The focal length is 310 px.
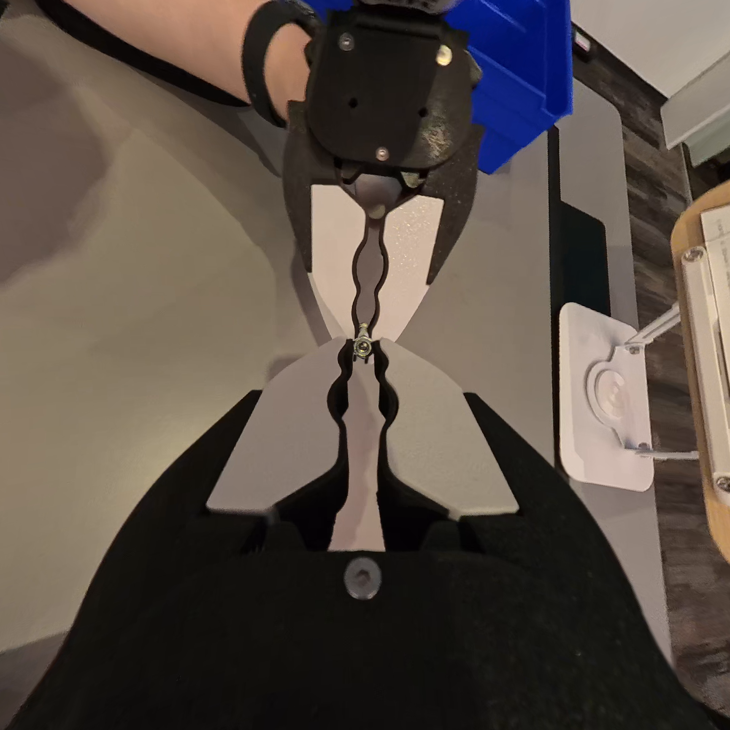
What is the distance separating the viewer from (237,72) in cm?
21.6

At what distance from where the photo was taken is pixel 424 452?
0.07 meters

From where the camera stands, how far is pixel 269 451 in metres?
0.07

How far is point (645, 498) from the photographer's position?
1.294ft

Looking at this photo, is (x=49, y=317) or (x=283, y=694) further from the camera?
(x=49, y=317)

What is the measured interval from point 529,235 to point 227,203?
37.0 centimetres

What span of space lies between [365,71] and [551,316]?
0.37m

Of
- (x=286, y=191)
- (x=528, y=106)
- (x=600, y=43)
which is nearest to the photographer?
(x=286, y=191)

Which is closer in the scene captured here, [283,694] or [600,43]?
[283,694]

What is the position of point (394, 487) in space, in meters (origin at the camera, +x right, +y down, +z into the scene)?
(0.007, 0.027, 0.069)

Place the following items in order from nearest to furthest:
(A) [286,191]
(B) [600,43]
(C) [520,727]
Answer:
(C) [520,727]
(A) [286,191]
(B) [600,43]

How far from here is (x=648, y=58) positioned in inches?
85.27

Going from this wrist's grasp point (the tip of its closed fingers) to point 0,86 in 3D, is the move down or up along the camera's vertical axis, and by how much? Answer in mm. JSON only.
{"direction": "up", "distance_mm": 197}

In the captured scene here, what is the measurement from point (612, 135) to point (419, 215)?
65.3 cm

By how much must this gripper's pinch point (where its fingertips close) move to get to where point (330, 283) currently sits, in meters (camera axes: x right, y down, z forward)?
(-0.017, -0.032, 0.017)

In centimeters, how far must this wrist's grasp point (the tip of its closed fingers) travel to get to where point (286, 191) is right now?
8.2

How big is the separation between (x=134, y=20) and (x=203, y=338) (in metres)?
0.22

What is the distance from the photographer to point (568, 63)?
1.081 ft

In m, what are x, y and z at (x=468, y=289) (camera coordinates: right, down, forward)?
(0.120, -0.087, 0.354)

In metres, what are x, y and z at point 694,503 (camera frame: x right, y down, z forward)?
(1.710, 0.722, 1.592)

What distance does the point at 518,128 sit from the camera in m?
0.33

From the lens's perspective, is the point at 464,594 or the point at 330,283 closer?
the point at 464,594

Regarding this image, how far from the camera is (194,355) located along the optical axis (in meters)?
0.24

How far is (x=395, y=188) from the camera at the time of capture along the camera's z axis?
164 millimetres

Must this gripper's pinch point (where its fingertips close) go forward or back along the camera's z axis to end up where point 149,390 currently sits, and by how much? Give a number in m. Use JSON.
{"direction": "forward", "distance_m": 0.083}

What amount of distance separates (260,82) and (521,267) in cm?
33.6

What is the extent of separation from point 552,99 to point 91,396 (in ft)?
1.71
